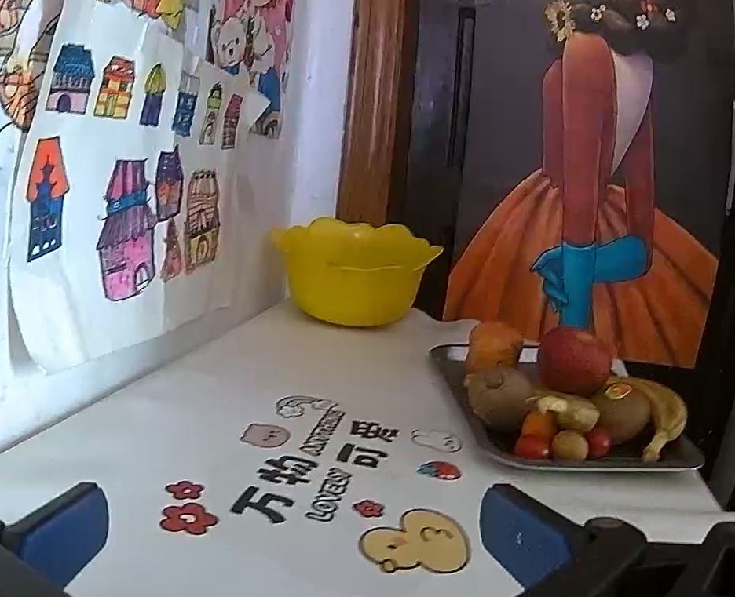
estimated depth of the surface at (419, 99) (mm) ... 1039
sensor-to-surface at (203, 92) distance (mm) ... 526
depth to the surface at (424, 482) (mm) ... 370
farther one between the surface at (550, 214) and the surface at (27, 194) ... surface at (550, 214)
